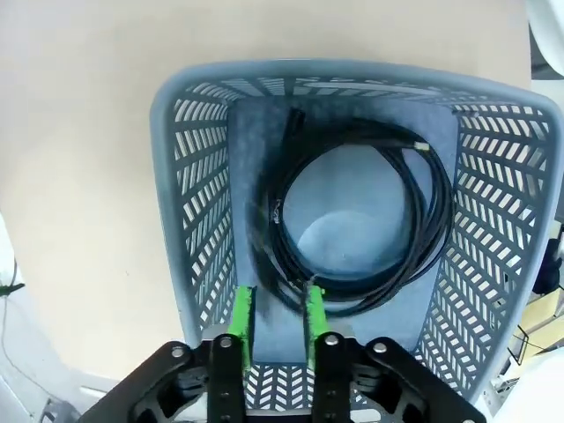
Camera-to-black coil located at <352, 216> range?
27.4 cm
depth of the surface at <532, 282>
16.0 cm
I'm wondering how far the black coil located at <352, 216> is from the surface at <303, 274>.
6.9 cm
camera to the surface at <59, 396> distance pls
176.1 cm
the surface at <40, 349> or the surface at <417, 227> nearer to camera
the surface at <417, 227>
If I'm looking through this camera, how far away is the surface at <303, 274>?
28.8 cm
For this image, is the surface at <402, 280> less than 38 cm away from the camera? (yes/no)
yes
Depth to the surface at <498, 69>, please.
22.5 cm
